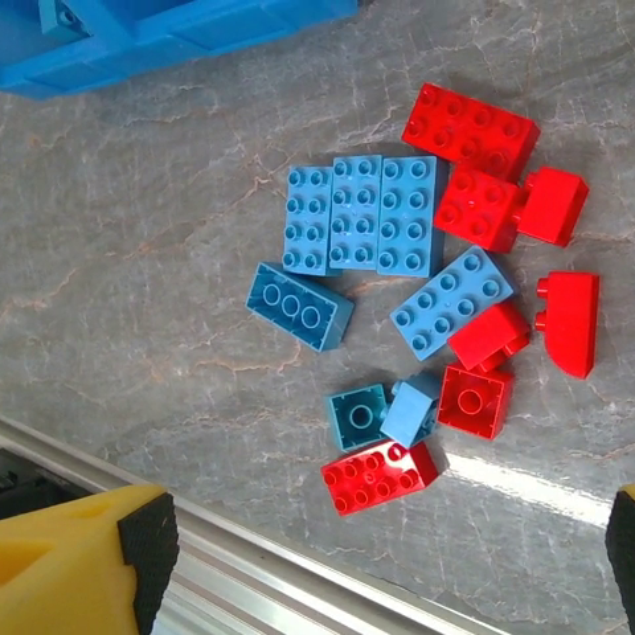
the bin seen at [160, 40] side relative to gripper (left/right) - left
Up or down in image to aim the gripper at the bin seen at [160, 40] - up
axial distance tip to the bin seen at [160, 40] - 0.287 m
